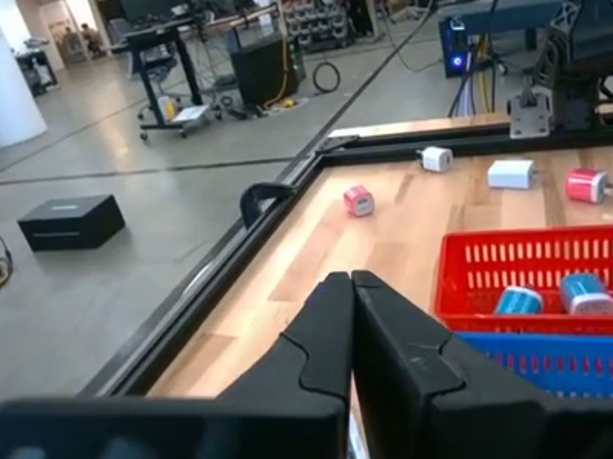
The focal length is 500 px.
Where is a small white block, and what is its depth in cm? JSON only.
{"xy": [510, 173], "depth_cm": 59.7}
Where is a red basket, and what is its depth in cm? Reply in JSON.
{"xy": [527, 257], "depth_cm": 41.9}
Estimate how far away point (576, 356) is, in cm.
30.2
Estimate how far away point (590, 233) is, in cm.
40.0
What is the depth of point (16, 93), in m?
4.947
